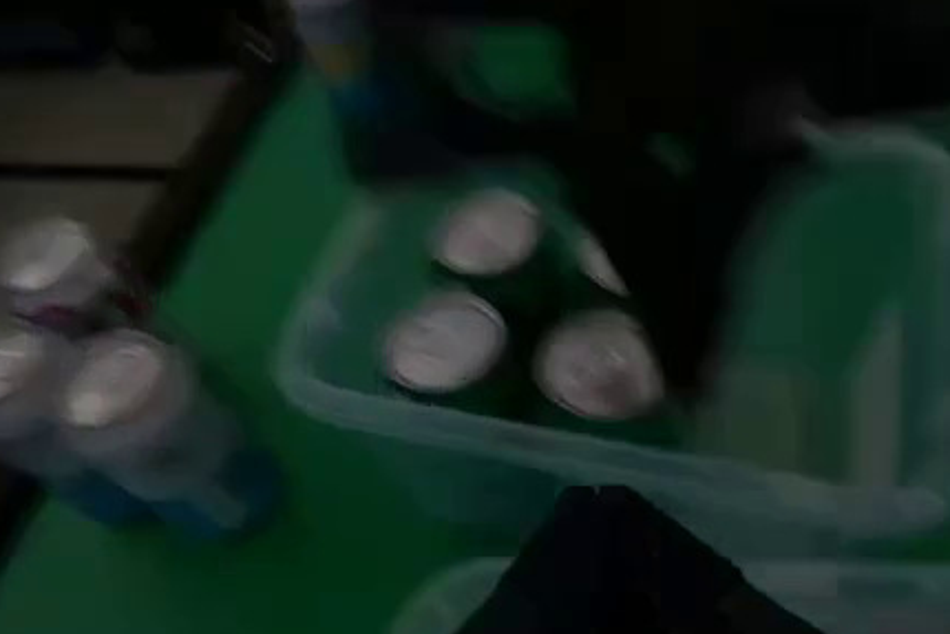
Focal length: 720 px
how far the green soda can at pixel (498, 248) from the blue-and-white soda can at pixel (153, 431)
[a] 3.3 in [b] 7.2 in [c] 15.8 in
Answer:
[b]
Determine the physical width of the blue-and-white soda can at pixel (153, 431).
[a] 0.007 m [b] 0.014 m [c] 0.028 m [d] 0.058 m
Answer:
[d]
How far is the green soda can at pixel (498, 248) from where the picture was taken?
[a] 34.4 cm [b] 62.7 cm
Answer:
[a]
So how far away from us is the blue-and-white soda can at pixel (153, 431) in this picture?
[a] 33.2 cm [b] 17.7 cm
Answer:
[a]
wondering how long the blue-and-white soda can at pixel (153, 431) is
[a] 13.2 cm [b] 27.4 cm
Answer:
[a]
